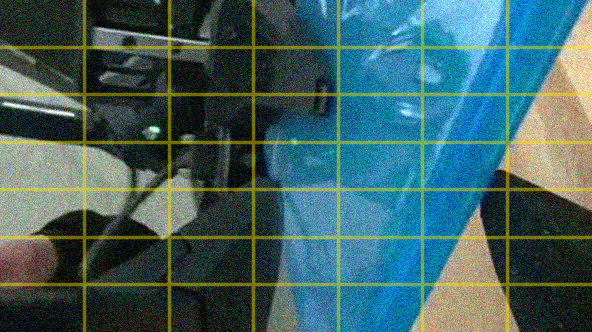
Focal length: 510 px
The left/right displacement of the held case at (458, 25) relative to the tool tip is 1.3 centimetres to the right.
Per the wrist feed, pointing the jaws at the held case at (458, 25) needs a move up.
